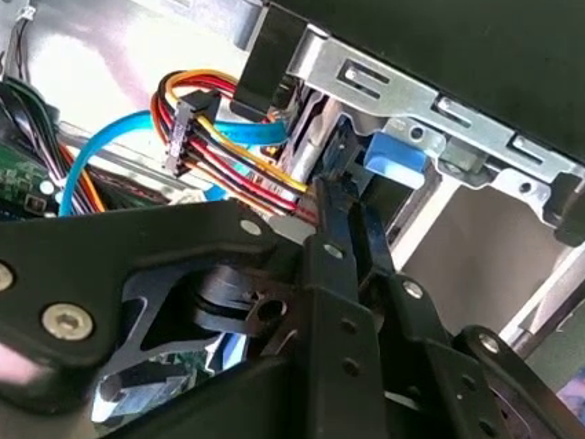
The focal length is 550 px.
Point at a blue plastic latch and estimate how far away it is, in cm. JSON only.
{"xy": [390, 158], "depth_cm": 14.2}
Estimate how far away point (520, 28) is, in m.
0.114
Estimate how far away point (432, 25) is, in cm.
11.4
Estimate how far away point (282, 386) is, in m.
0.084
